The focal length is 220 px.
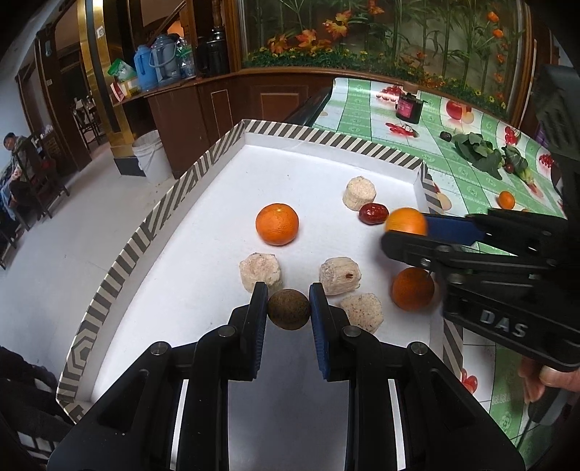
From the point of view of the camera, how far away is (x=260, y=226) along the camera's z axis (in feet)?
0.525

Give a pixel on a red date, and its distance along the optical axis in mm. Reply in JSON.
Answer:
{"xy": [373, 214], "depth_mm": 182}

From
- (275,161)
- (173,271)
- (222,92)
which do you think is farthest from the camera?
(222,92)

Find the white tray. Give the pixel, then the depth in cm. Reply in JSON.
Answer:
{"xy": [203, 232], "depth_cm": 17.6}

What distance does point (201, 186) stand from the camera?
19.7cm

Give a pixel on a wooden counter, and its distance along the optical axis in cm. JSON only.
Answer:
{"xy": [225, 101], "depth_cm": 112.4}

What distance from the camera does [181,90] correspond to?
0.974 m

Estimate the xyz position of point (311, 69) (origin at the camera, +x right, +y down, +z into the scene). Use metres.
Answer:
(0.126, -0.867, 0.916)

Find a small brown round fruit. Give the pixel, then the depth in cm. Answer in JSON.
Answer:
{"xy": [289, 312], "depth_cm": 10.7}

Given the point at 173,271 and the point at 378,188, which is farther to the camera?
the point at 378,188

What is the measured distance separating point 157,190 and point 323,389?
1.746 meters

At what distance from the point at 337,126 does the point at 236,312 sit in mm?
360

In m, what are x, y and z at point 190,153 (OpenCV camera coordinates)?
(-0.655, -0.567, 1.339)

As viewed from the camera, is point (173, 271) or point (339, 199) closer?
point (173, 271)

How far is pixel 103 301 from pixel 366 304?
0.549 ft

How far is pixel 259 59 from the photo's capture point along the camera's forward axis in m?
0.973

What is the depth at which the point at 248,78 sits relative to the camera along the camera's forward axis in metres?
1.023

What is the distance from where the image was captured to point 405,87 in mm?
344

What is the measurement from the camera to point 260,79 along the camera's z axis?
102.7cm

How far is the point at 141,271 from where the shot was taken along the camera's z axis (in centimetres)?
13.9

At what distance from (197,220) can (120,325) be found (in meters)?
0.110
